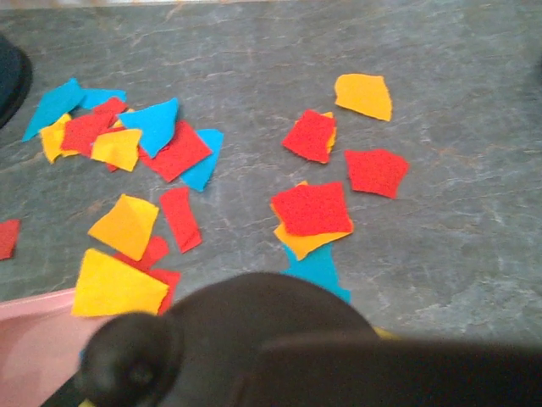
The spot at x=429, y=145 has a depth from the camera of 0.336 metres.
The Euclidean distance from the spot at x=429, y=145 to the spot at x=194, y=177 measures 0.244 metres.
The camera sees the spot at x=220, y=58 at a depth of 0.426 metres.
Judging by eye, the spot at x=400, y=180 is 0.320 metres from the camera.
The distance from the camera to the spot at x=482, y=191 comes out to 0.307 metres.
